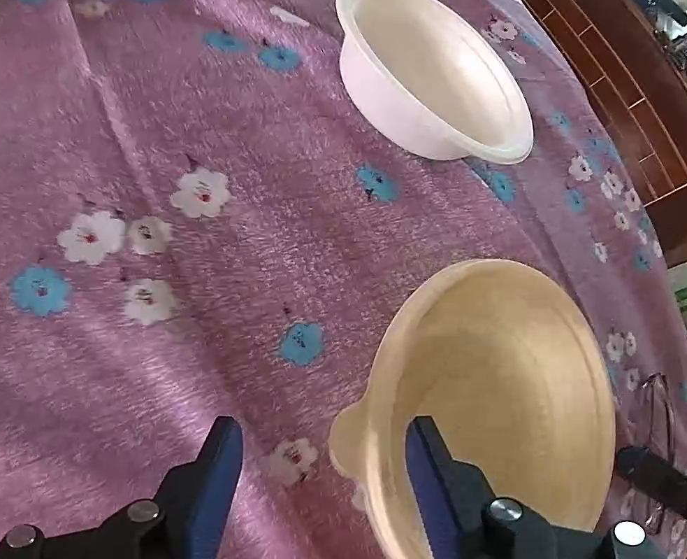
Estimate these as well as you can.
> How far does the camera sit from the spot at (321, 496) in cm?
15.6 cm
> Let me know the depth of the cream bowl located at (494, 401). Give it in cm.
20.7 cm
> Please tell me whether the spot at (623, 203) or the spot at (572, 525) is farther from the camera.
The spot at (623, 203)
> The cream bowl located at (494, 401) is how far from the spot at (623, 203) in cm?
26.9 cm
